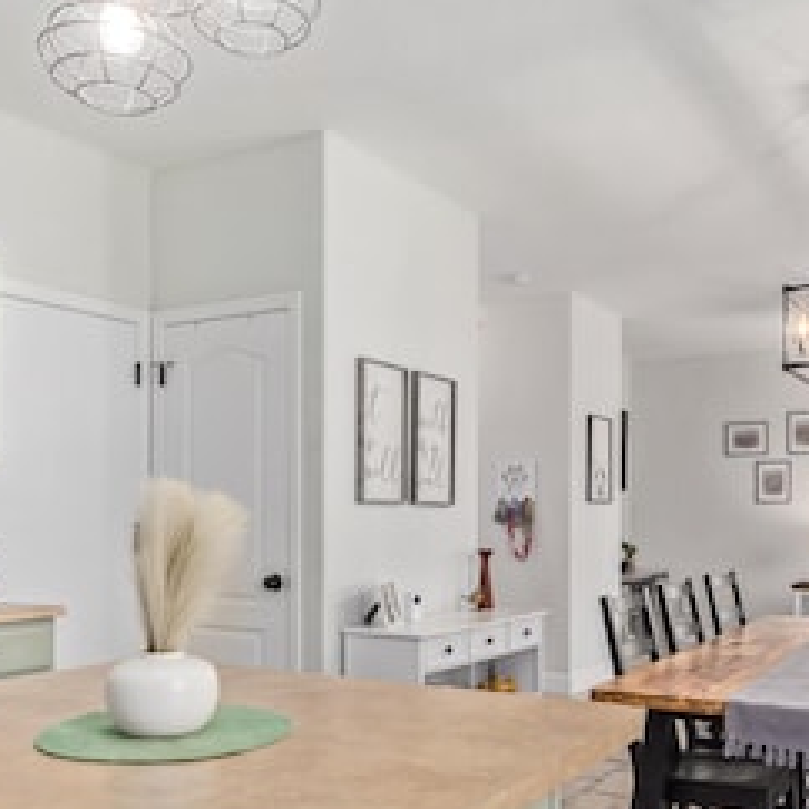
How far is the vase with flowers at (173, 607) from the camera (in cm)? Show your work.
Edges: (191, 484), (154, 738)
True span ≈ 32.7 cm
Span in pixels = √((191 - 154)² + (738 - 484)²) = 257 px
Focal length ≈ 1050 px
Depth = focal length × true span / span in pixels = 1050 × 32.7 / 257 = 133.6 cm
